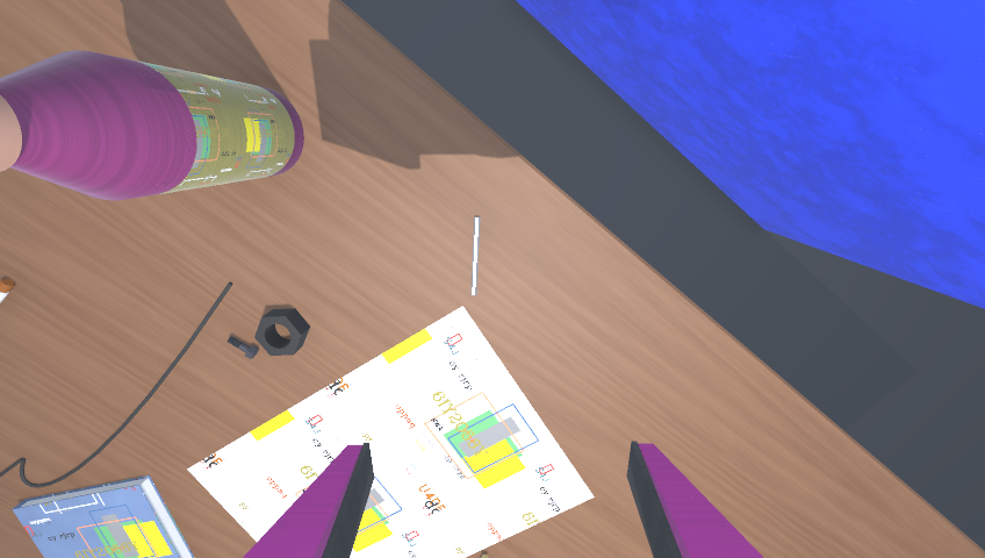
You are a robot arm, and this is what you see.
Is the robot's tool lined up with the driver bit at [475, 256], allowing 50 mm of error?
yep
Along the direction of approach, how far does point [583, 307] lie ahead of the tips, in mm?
212 mm
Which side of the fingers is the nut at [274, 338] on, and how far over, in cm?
left 17.5 cm
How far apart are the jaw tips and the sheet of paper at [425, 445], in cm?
28.0 cm
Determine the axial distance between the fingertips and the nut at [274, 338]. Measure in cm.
20.9 cm
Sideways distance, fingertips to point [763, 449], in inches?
right 8.8 in
